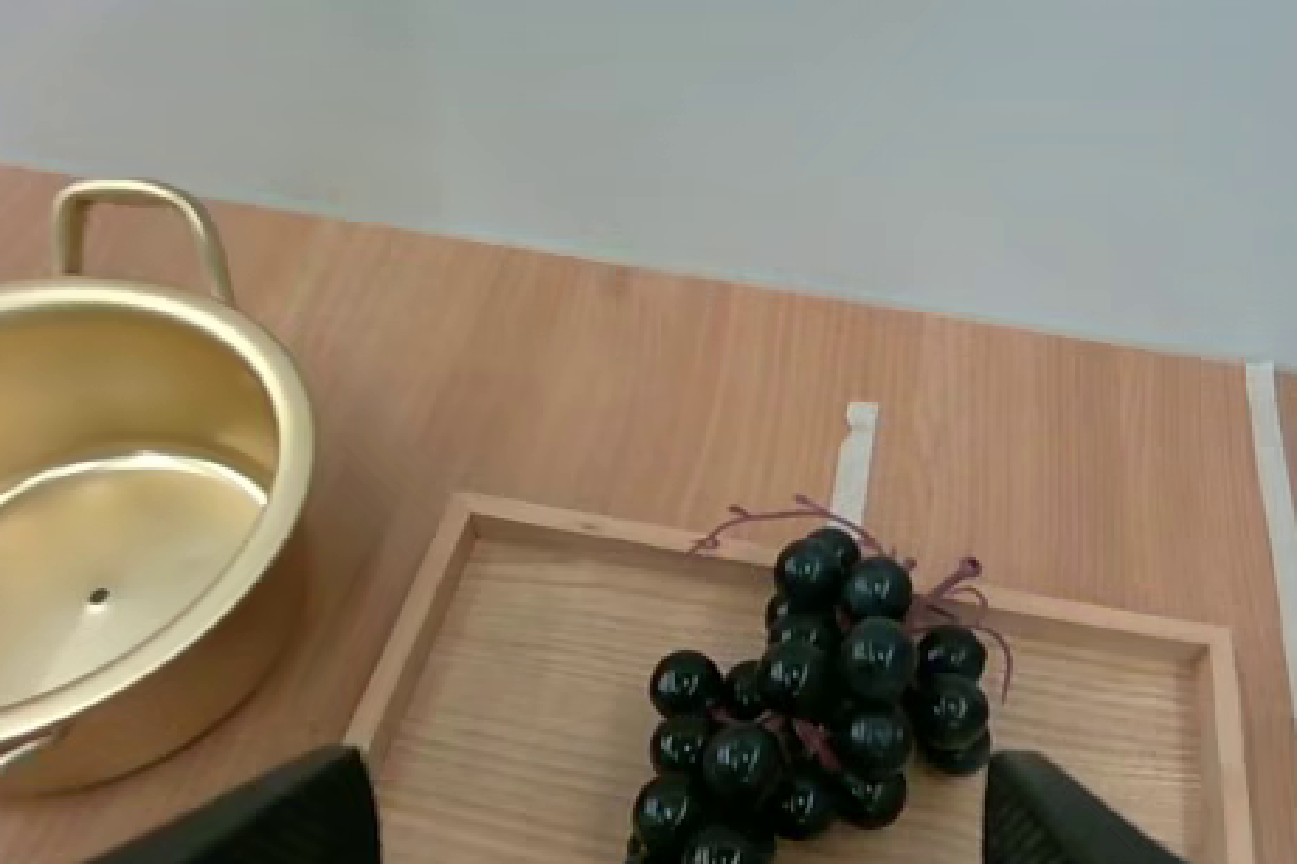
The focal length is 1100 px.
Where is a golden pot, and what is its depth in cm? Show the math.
Location: (105, 437)
Opposite edges: (105, 181), (105, 778)
Span in pixels = 778 − 181 = 597 px
Real span ≈ 18.5 cm
Depth = focal length × real span ÷ span in pixels = 1100 × 18.5 ÷ 597 = 34.1 cm
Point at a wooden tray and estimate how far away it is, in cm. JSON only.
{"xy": [505, 719], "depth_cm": 33.0}
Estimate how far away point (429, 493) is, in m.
0.387
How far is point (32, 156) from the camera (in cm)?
47.0
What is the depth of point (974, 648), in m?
0.313
